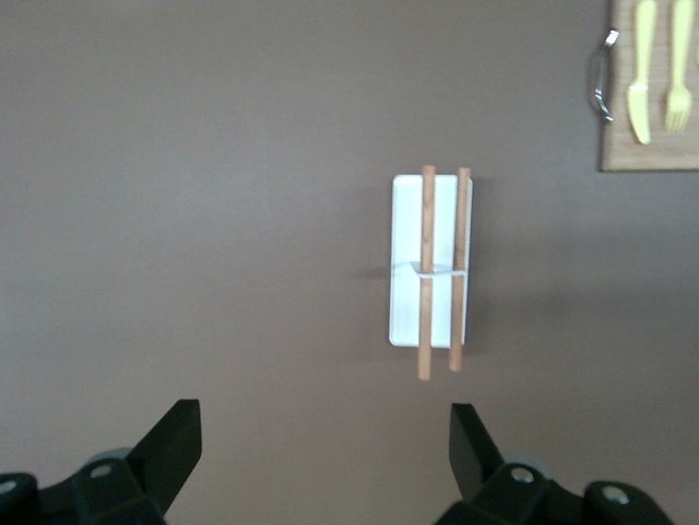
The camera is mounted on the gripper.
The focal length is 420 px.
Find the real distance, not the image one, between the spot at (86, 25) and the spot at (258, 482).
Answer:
That's roughly 0.718 m.
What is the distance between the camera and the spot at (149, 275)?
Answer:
About 0.630 m from the camera.
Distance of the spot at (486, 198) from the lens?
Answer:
The camera is 0.584 m from the spot at (486, 198).
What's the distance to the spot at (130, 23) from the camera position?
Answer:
The spot at (130, 23) sits about 0.588 m away.
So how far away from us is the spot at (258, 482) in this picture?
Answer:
Close to 0.659 m.
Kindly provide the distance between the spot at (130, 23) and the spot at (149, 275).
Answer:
They're about 0.355 m apart.
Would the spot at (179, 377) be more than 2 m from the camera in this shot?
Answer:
No.
